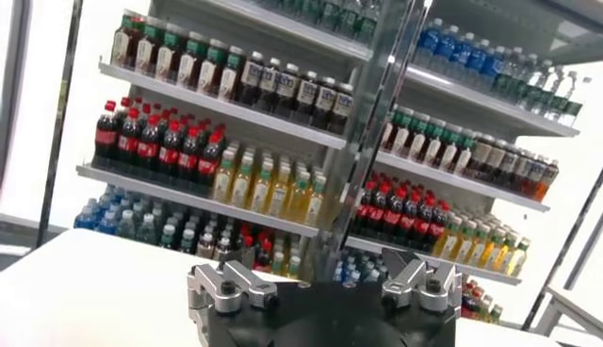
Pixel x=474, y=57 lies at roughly 120.1 centimetres from the camera.
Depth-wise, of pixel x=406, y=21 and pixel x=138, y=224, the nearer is pixel x=406, y=21.
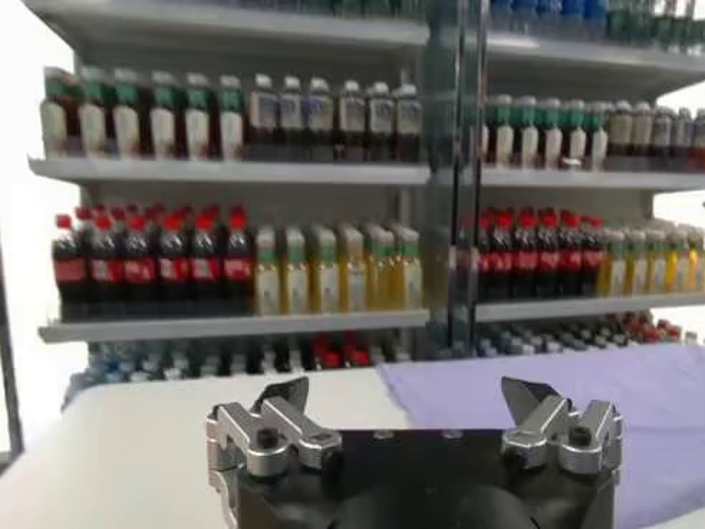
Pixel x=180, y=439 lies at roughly 48.0 centimetres from the camera.
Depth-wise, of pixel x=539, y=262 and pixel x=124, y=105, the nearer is pixel x=124, y=105.
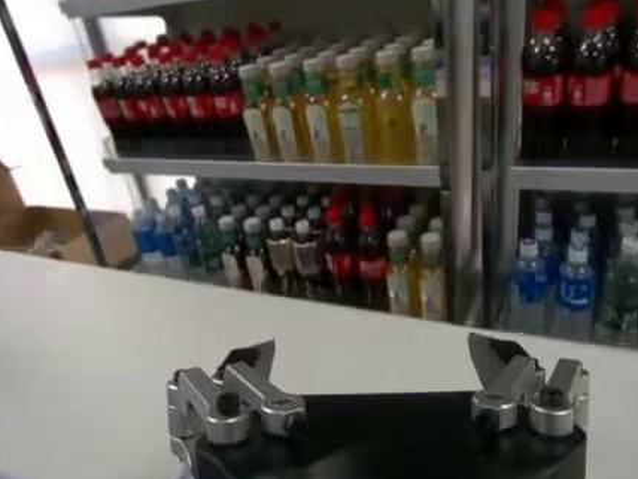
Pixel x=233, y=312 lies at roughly 43.9 centimetres from the camera.
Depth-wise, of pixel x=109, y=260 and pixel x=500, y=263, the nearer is pixel x=500, y=263.
